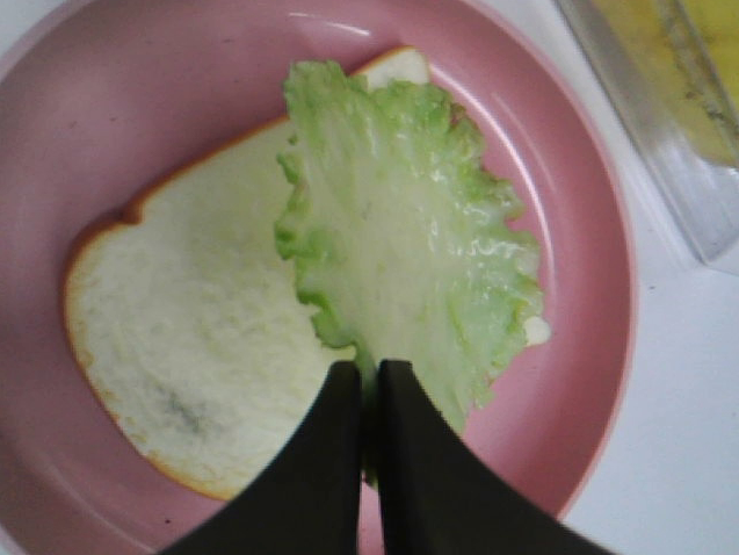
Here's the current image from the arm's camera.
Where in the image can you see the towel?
This photo doesn't show any towel.
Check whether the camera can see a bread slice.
yes
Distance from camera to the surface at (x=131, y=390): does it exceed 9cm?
yes
